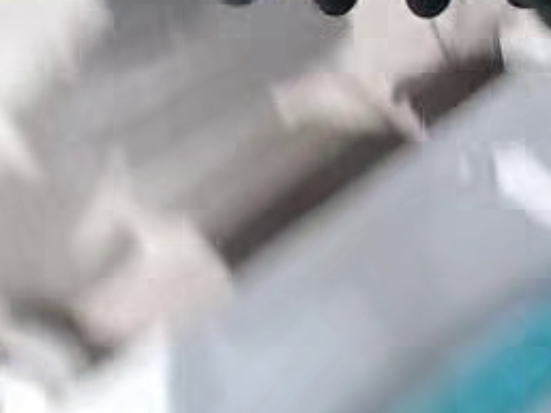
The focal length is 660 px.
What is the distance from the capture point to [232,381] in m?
0.39

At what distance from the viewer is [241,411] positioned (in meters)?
0.36

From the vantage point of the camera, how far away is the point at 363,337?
347mm

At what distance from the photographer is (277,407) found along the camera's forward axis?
0.34m

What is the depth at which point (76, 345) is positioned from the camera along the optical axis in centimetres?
62.5
